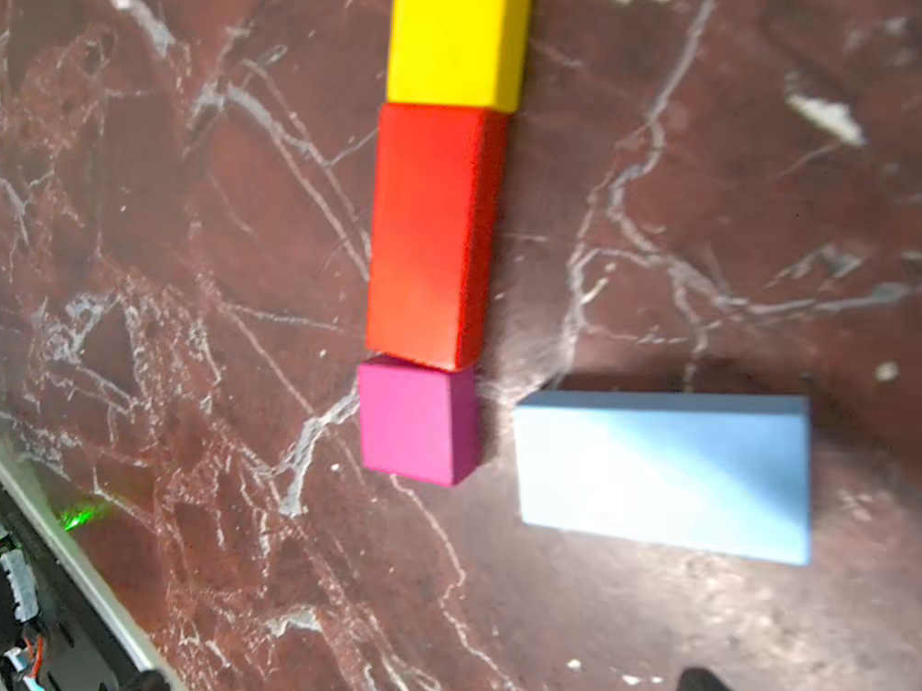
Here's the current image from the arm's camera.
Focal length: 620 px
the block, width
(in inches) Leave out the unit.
1.2
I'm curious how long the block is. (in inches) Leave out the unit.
2.4
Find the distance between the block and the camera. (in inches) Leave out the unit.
5.2
